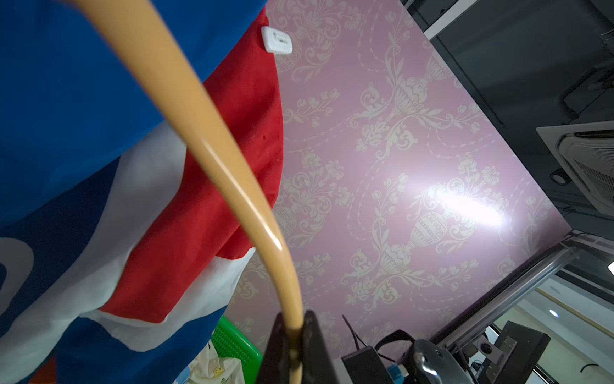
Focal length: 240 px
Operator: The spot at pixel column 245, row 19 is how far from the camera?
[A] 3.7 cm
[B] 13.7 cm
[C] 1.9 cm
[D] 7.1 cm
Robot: B
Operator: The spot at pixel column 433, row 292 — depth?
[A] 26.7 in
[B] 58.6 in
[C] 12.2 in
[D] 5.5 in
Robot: A
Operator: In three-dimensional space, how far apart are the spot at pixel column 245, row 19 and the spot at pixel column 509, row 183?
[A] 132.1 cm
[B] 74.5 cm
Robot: B
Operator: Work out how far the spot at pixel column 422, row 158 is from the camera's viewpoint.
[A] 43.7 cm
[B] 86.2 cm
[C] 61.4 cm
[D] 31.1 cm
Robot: C
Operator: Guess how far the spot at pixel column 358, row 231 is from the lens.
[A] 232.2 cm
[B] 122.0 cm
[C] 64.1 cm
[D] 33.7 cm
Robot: C
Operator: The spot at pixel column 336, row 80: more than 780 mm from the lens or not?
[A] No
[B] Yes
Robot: A
